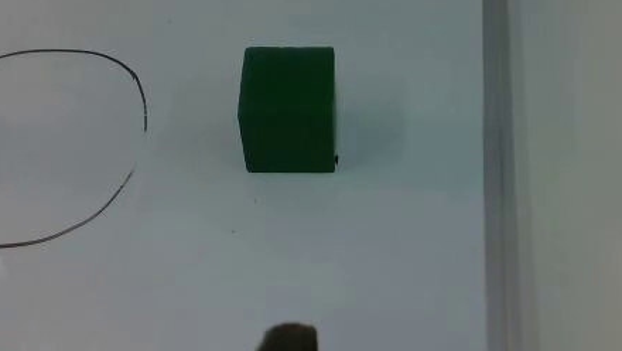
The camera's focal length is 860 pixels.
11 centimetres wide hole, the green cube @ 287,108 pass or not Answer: yes
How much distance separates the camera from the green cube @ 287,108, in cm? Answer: 43.2 centimetres
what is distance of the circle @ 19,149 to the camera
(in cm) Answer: 48.7 centimetres
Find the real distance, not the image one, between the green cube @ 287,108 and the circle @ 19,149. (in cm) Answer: 16.6 centimetres
